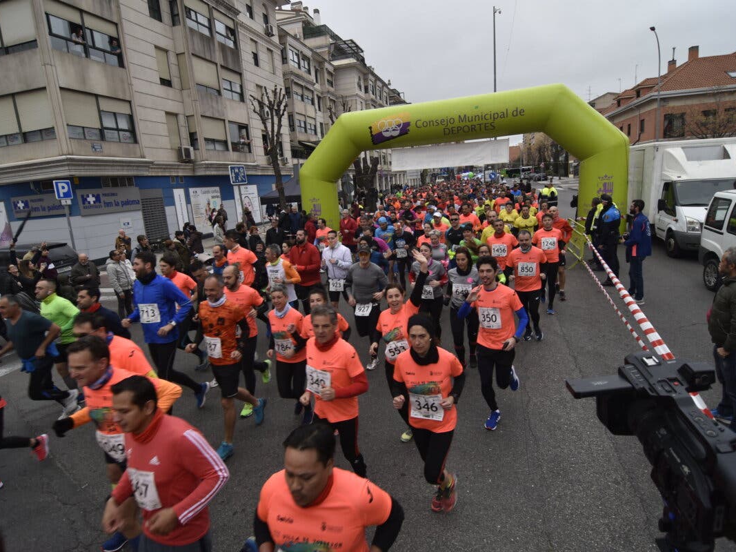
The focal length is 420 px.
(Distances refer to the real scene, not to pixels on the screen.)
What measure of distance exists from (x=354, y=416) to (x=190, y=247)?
9.82m

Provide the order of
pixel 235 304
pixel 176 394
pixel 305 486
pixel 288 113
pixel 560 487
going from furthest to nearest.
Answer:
pixel 288 113
pixel 235 304
pixel 560 487
pixel 176 394
pixel 305 486

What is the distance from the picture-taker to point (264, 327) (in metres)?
8.98

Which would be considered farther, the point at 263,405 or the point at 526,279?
the point at 526,279

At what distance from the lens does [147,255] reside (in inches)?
190

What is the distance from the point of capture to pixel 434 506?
11.0 feet

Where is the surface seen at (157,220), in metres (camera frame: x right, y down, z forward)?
(-10.44, -2.76, 20.81)

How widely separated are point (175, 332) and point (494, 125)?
422 inches

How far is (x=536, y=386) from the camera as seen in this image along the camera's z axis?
5.33 m

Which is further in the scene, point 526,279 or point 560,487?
point 526,279

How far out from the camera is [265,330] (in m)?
8.66

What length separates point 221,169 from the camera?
24.8 metres

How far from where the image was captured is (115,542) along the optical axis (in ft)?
10.7

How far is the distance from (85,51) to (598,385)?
72.2 feet

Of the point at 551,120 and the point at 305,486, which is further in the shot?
the point at 551,120

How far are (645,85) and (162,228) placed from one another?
166 feet

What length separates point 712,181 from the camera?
470 inches

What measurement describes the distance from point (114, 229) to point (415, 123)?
44.8 ft

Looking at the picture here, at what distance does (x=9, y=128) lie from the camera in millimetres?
16788

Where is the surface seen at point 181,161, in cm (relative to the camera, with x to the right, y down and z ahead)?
(-986, -605, 2222)

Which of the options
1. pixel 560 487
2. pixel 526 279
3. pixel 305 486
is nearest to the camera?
pixel 305 486

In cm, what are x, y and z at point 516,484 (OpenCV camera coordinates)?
(127, 179, 362)

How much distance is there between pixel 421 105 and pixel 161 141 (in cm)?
1468
